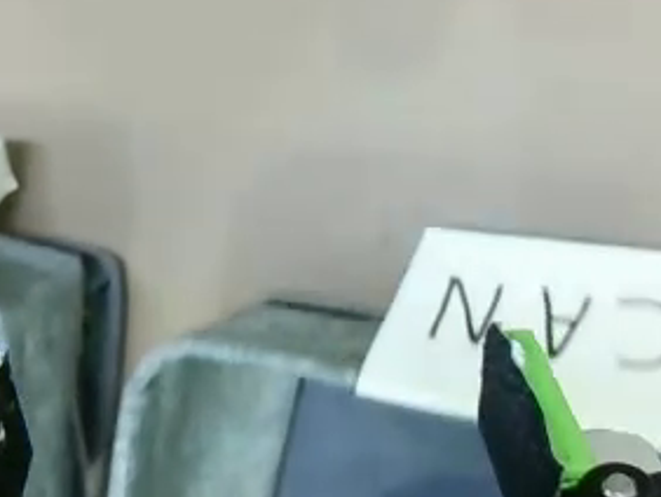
Prompt: How much distance separates the camera from pixel [200, 430]?
Response: 15.0 inches

Prompt: What depth does the camera see pixel [479, 336] at?
Response: 12.1 inches

Prompt: Which has the lower depth value, pixel [514, 322] or pixel [221, 10]?
Response: pixel [514, 322]

Prompt: Estimate the distance that separates pixel [479, 336] and pixel [200, 430].
Response: 5.6 inches

Prompt: How much more distant than pixel [619, 270] is pixel [41, 57]?
Response: 4.5 inches

Prompt: How far from the camera would you say pixel [62, 92] is?
Response: 17.2 inches

